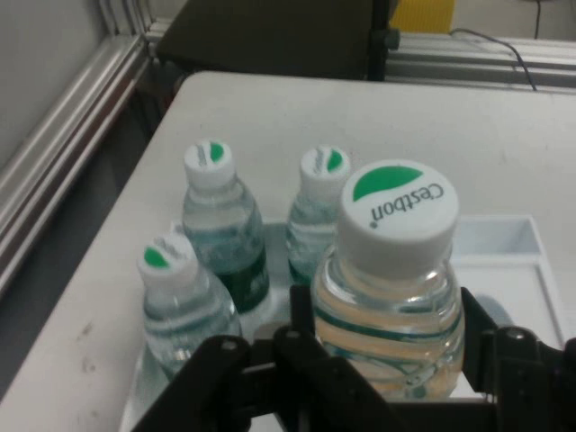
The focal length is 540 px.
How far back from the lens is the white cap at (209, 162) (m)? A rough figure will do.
0.34 m.

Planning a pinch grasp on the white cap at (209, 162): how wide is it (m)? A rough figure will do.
0.03 m.

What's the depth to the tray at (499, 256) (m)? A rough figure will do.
0.42 m.

